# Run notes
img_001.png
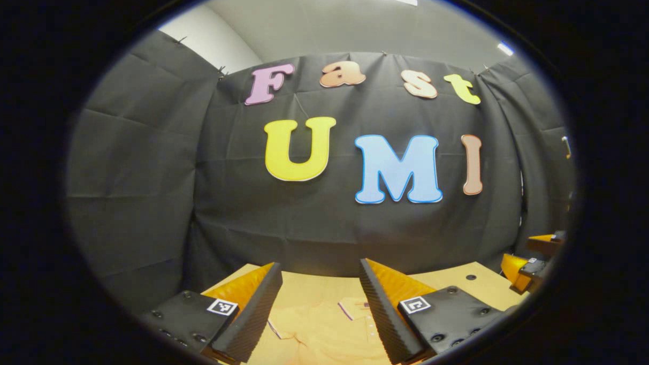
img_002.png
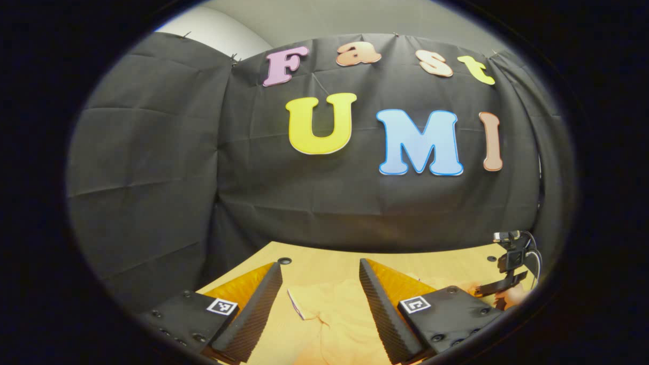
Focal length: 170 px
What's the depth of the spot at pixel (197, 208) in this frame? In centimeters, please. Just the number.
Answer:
74.1
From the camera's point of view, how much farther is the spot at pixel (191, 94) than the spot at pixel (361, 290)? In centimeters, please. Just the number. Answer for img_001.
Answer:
17.0
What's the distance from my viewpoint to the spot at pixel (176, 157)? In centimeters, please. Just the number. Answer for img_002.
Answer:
62.3
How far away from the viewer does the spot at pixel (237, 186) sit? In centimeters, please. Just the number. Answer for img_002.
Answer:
85.4
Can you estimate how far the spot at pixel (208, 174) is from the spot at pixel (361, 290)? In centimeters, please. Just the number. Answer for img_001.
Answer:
98.5
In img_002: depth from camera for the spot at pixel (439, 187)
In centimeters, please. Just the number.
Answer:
57.3
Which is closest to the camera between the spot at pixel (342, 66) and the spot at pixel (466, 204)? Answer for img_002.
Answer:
spot at pixel (466, 204)
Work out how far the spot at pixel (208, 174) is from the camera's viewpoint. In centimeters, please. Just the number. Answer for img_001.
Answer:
79.8
